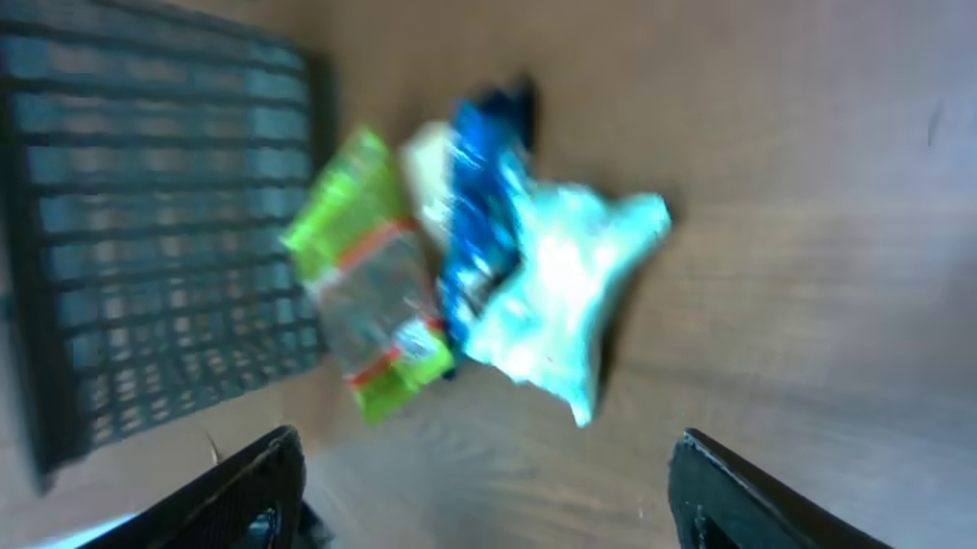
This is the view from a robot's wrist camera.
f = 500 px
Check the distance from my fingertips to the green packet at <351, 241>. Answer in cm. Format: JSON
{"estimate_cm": 29.8}
